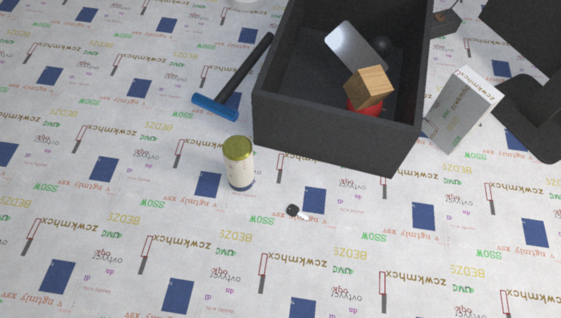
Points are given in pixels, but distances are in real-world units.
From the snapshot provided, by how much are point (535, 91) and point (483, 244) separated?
43.6cm

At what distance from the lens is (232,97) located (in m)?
0.865

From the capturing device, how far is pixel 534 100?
2.676 ft

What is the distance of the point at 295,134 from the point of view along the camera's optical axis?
726mm

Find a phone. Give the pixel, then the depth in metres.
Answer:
(352, 48), 0.821 metres

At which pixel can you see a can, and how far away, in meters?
(239,162), 0.639 meters

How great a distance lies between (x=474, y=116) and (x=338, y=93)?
0.990 feet

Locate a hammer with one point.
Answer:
[233,83]

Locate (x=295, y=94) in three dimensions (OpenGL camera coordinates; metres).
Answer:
(0.035, 0.152, -0.872)

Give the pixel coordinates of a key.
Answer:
[295,211]

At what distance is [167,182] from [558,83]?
2.694 feet

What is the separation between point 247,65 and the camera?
88.3 cm

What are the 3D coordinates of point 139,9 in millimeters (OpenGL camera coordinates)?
(-382, 403, -1002)

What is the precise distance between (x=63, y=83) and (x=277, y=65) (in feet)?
1.675

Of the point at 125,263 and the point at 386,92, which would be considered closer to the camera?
the point at 125,263

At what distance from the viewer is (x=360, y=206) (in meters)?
0.740

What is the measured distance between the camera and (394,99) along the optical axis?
87.6 centimetres

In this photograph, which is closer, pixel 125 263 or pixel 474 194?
pixel 125 263

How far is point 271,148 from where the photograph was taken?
31.39 inches

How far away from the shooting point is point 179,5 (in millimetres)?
1016
